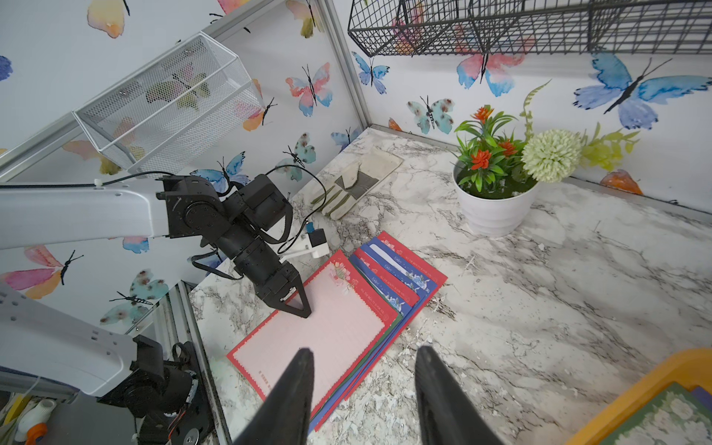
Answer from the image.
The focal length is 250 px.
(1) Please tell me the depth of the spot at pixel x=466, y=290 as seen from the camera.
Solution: 0.411 m.
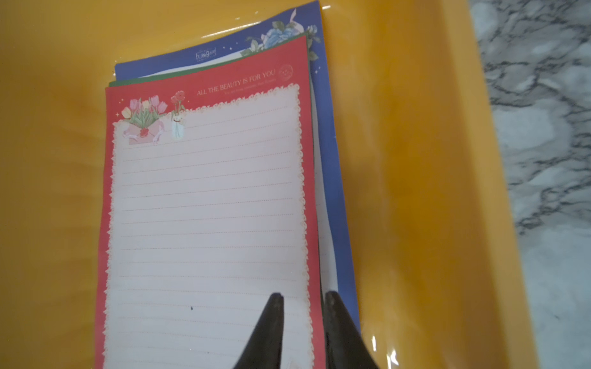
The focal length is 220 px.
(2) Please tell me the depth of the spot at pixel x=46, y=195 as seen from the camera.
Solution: 0.141 m.
